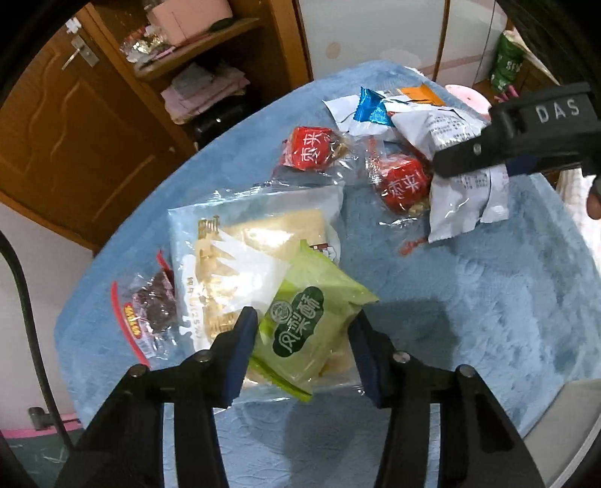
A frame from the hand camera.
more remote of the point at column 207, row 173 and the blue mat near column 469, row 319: The point at column 207, row 173.
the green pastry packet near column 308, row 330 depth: 103 millimeters.
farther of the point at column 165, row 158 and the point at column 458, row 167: The point at column 165, row 158.
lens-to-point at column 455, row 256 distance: 142 millimeters.
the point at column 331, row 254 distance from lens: 130 millimeters.
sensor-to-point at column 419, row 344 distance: 130 millimeters.
